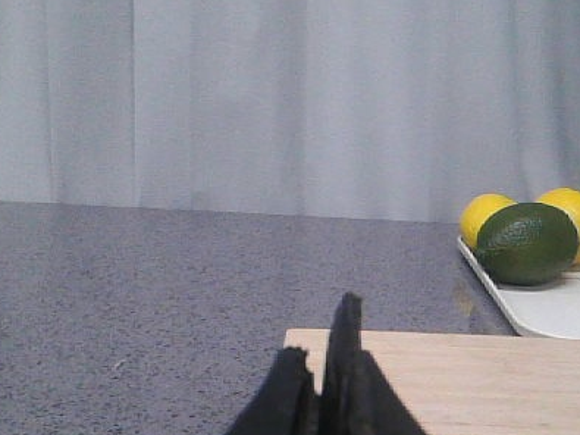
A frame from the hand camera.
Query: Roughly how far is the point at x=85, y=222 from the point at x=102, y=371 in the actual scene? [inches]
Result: 14.6 inches
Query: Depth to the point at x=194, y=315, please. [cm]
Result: 49.5 centimetres
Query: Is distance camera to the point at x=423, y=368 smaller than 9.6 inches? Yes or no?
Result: No
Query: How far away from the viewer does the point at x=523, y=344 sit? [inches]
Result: 16.4 inches
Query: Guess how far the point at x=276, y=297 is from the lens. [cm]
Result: 53.6 centimetres
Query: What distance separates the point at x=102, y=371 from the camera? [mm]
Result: 406 millimetres
